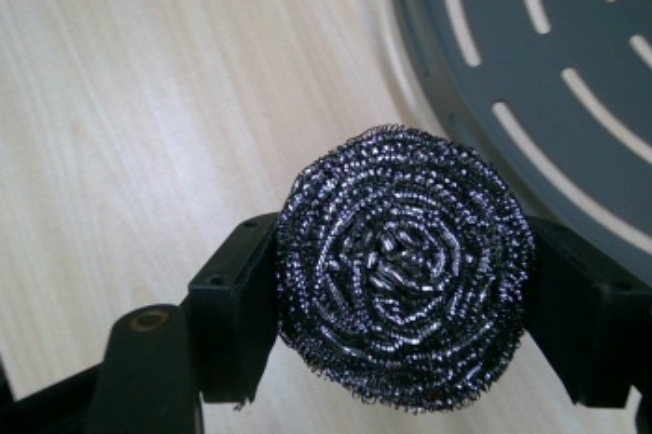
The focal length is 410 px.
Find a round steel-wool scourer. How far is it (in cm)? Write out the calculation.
Pixel: (407, 250)
Edges: (383, 402), (421, 133)
Apparent size = sqrt((421 - 383)^2 + (402 - 133)^2) = 272 px
True size: about 5.5 cm
Depth = focal length * true size / apparent size = 410 * 5.5 / 272 = 8.3 cm
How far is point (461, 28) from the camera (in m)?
0.205
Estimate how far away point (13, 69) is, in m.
0.200
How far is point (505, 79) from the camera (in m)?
0.203
